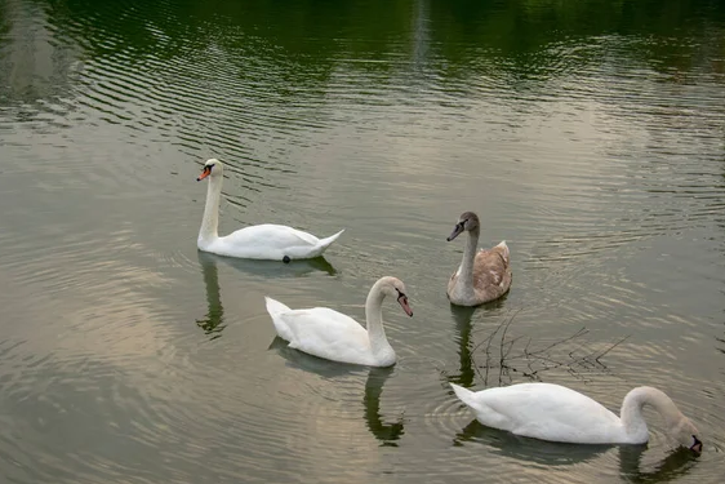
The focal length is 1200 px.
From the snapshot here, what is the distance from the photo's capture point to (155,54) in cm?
2730

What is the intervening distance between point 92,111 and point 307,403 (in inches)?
509

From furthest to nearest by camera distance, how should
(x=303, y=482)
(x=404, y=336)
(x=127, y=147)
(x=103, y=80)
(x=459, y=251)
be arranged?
(x=103, y=80) → (x=127, y=147) → (x=459, y=251) → (x=404, y=336) → (x=303, y=482)

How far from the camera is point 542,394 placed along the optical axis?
10.1 m

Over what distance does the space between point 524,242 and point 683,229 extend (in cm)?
225

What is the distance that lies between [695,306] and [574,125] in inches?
351

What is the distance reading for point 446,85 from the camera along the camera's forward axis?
25044 mm

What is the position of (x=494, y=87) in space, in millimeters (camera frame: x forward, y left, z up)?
(25090, -2758, 3229)

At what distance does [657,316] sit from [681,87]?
13.1 m

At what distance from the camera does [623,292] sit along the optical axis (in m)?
13.8

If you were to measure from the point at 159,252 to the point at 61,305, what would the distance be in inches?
82.9

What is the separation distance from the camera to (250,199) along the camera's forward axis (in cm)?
1722

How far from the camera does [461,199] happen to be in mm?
17581

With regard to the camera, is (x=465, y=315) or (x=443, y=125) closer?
(x=465, y=315)

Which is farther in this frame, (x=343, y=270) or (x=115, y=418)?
(x=343, y=270)

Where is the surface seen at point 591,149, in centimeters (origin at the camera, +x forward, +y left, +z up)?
(2032, -387, 157)

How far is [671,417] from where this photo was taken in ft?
32.6

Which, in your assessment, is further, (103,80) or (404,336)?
(103,80)

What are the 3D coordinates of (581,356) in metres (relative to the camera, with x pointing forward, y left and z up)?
(11.92, -2.17, -1.14)

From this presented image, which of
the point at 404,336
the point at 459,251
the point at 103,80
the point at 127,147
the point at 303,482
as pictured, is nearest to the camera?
the point at 303,482

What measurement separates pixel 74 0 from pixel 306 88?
1459 cm

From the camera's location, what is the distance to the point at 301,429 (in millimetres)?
10322

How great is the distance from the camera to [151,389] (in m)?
11.1
